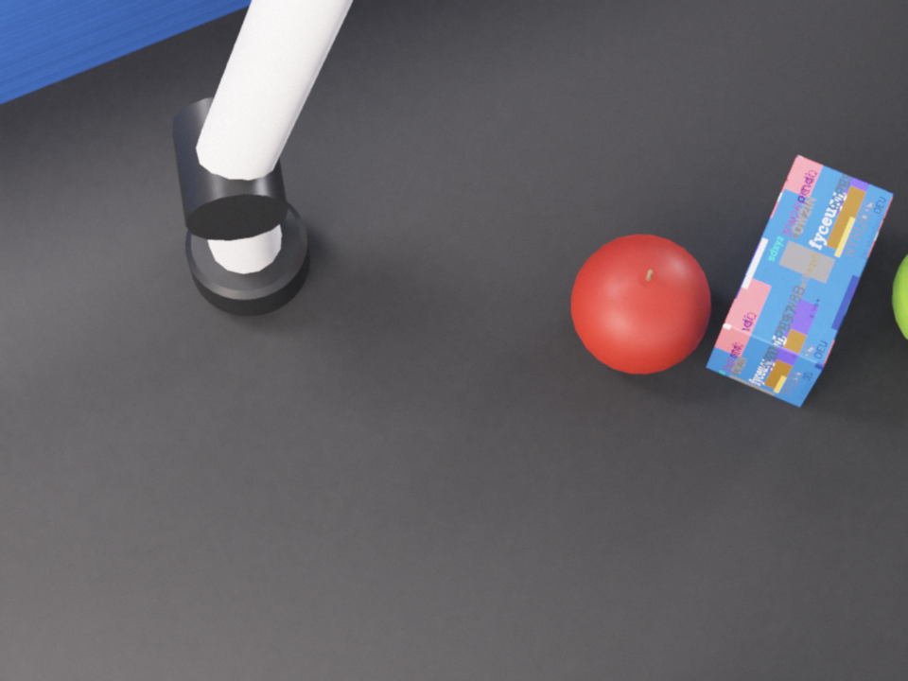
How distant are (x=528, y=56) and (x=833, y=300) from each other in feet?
0.910

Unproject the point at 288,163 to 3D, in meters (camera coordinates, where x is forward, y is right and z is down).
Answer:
(1.142, -0.107, -0.115)

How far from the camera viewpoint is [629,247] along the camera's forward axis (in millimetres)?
1045

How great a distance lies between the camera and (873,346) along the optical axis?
1.100 meters

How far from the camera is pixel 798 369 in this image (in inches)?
40.81

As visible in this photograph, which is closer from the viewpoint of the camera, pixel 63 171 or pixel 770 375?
pixel 770 375

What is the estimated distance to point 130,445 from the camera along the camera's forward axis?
1.070m

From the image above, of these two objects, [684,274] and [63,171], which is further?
[63,171]

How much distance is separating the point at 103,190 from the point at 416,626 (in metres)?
0.348

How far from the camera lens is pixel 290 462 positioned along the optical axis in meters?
1.067

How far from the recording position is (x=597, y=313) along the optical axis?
1.037 metres

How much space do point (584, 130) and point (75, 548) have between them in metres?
0.420

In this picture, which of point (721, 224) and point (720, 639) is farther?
point (721, 224)

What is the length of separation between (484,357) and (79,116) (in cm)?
31.2

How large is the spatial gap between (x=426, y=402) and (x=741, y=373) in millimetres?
194

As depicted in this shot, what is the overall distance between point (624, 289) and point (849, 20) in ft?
0.968

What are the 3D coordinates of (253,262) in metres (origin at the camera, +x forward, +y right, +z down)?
(1.062, -0.121, -0.047)

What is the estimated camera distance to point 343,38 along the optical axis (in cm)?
117.6

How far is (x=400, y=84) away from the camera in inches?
45.82

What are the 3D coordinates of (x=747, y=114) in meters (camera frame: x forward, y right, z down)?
(1.159, 0.193, -0.148)

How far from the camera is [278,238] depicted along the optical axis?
1068mm
